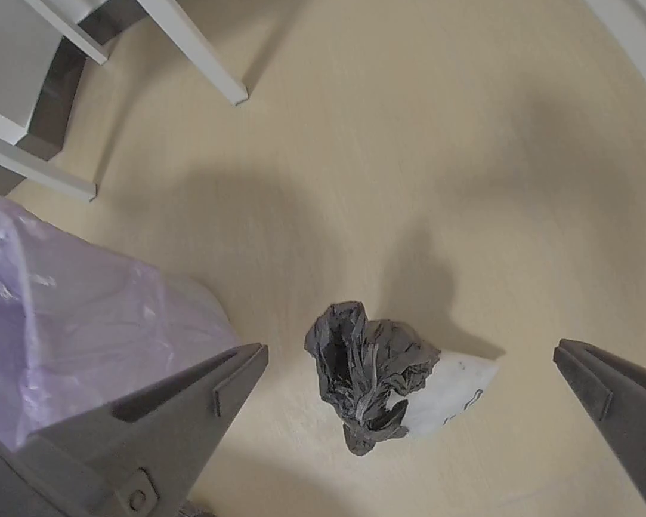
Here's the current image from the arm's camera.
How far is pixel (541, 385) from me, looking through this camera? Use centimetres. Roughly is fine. about 27 cm
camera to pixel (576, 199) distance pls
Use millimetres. about 264 mm
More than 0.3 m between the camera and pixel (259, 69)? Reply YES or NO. YES
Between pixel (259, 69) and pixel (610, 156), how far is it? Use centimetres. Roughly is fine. about 51 cm
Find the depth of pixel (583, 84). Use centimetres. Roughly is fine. about 26 cm
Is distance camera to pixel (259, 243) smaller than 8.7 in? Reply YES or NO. NO
